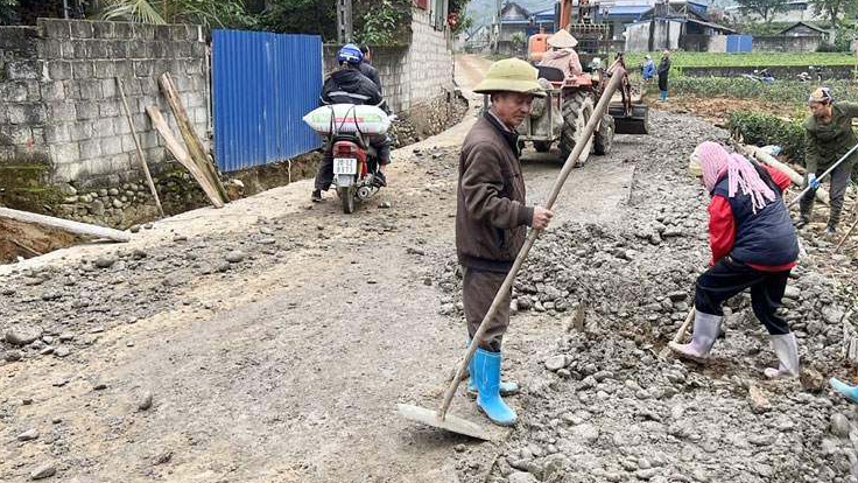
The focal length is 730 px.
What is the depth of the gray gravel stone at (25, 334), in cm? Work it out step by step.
Endpoints: (4, 336), (42, 336)
Physical size ≈ 22.8 cm
Size in pixels = 42 − 4 = 38 px
Distance = focal length × physical size ÷ size in pixels = 730 × 22.8 ÷ 38 = 438.0 cm
